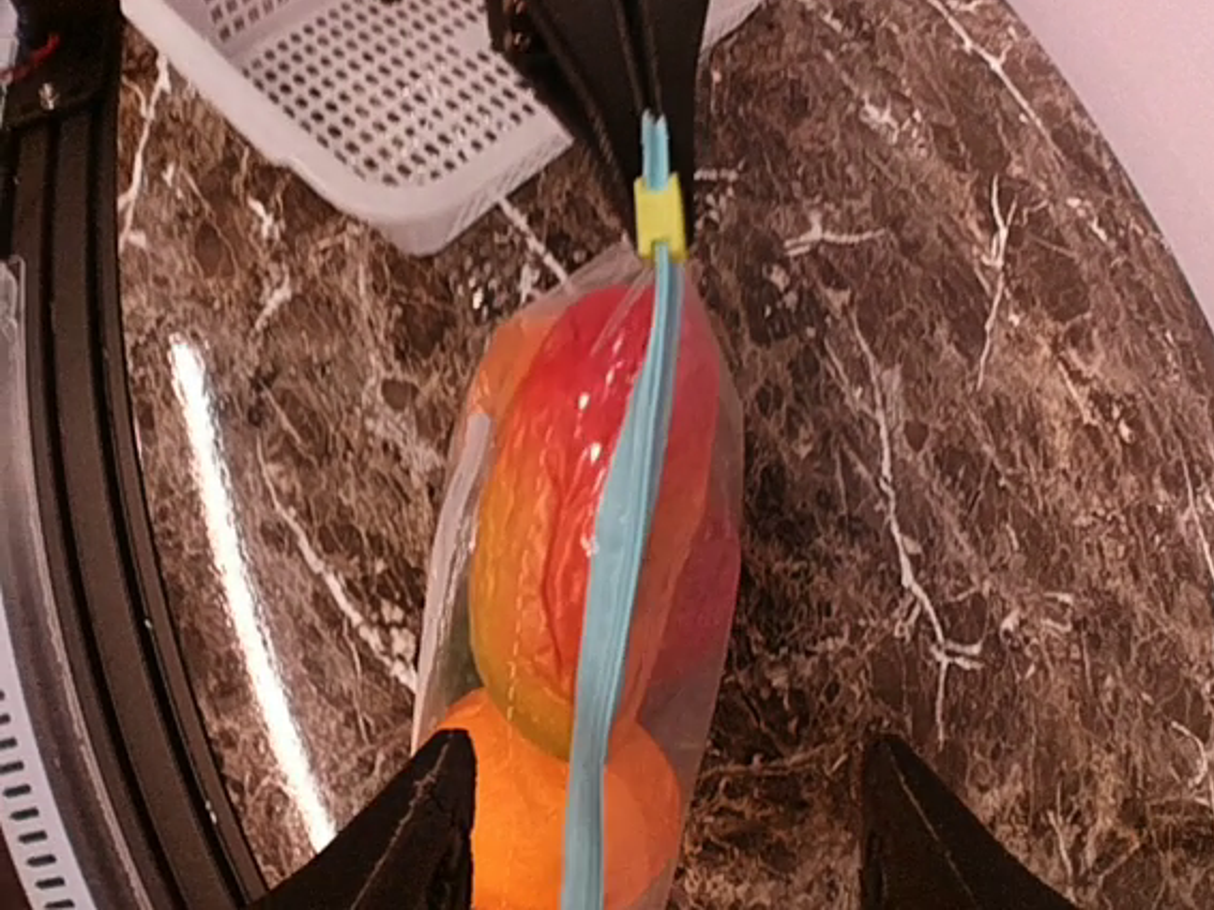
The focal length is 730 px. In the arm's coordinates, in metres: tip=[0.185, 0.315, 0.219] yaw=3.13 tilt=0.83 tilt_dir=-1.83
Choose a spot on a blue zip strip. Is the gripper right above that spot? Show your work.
Blue zip strip: pixel (596, 694)
Where the gripper would land: (536, 693)
Offset right in the picture ≈ -0.004 m
Offset up in the picture ≈ 0.009 m
Picture right, in the arm's axes = (cos(yaw), sin(yaw)) = (cos(3.13), sin(3.13)) = (-1.000, 0.012)
Picture up, in the arm's axes = (-sin(yaw), cos(yaw)) = (-0.012, -1.000)
Move = offset right · picture right + offset up · picture up = -0.004 · (-1.000, 0.012) + 0.009 · (-0.012, -1.000) = (0.004, -0.009) m
Goal = tip + move = (0.185, 0.315) + (0.004, -0.009) = (0.189, 0.306) m
Distance to move = √(0.004² + (-0.009)²) = 0.010 m
Lined up (within 0.02 m)? 0.010 < 0.02, so yes
